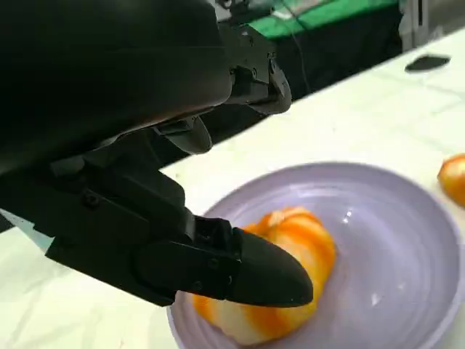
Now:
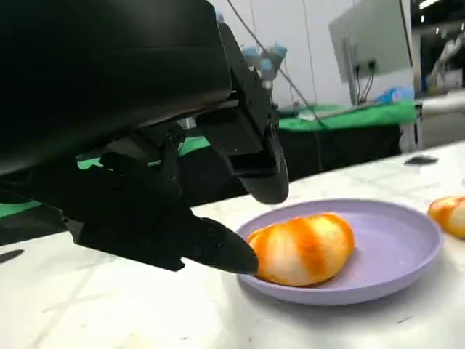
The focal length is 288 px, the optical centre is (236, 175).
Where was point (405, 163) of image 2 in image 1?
[407, 70]
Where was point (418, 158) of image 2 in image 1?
[423, 58]
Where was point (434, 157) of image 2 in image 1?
[445, 55]
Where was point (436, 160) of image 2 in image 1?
[447, 60]
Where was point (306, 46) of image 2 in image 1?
out of view
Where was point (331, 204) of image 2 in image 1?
[309, 171]
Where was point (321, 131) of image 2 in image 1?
[301, 33]
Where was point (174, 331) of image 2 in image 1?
out of view
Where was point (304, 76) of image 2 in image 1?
out of view
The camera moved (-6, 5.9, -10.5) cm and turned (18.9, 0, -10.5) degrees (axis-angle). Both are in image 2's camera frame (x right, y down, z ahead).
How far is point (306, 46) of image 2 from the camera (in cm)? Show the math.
Match in image 1: out of view, so can't triangulate
Depth by eye ≈ 197.7 cm
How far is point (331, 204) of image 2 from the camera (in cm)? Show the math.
Match in image 1: (309, 171)
Lens distortion: small
Without the rotation = (309, 171) rotated by (-18.9, 0, 10.5) degrees = (304, 283)
Shift in y = 283 - 204 = 79 px
Pixels from centre = 283 - 175 = 108 px
Depth = (focal length · move down - pixels from centre · move ahead) / shift = (288 · 5.9 - 108 · (-10.5)) / 79 = (1699.2 - (-1134)) / 79 = 2833.2 / 79 = 35.9 cm
